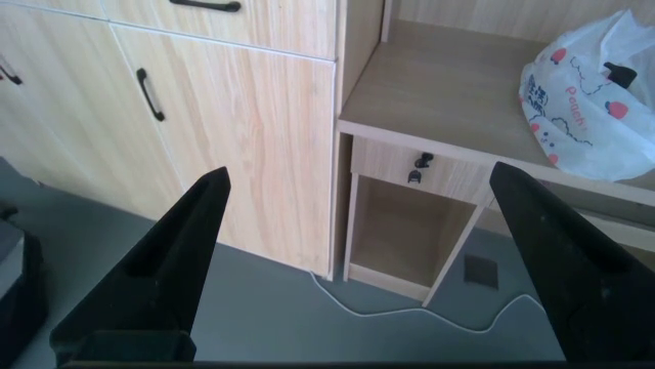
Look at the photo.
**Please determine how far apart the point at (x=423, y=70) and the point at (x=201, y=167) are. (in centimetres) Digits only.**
54

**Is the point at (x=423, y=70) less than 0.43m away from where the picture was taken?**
No.

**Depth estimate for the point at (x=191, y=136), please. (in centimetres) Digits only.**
73

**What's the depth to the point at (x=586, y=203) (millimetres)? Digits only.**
583

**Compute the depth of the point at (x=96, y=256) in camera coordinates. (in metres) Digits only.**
1.11

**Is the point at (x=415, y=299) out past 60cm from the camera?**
Yes.

